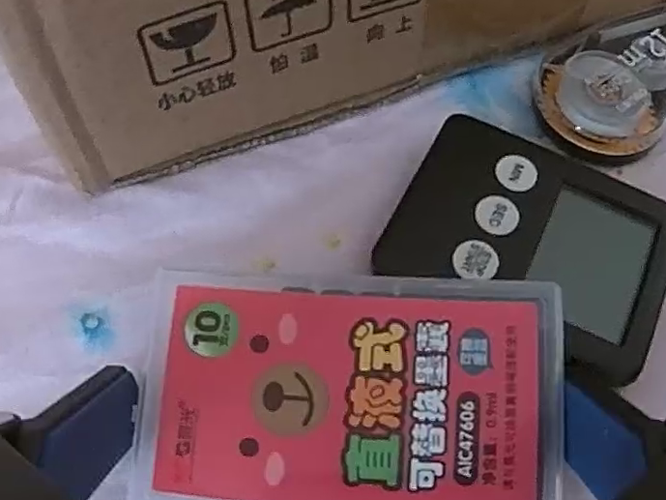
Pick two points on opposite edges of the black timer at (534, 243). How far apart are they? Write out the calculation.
Actual span ≈ 6.8 cm
Edge pixels: (409, 186), (662, 303)
Span in the image = sqrt((662 - 409)^2 + (303 - 186)^2) = 279 px
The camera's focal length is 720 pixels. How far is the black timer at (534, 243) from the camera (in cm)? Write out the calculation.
Depth = focal length * actual span / span in the image = 720 * 6.8 / 279 = 17.5 cm
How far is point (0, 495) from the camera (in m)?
0.072
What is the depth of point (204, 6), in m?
0.145
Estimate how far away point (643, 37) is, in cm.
20.2
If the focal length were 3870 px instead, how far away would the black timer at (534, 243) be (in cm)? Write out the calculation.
Depth = focal length * actual span / span in the image = 3870 * 6.8 / 279 = 94.3 cm
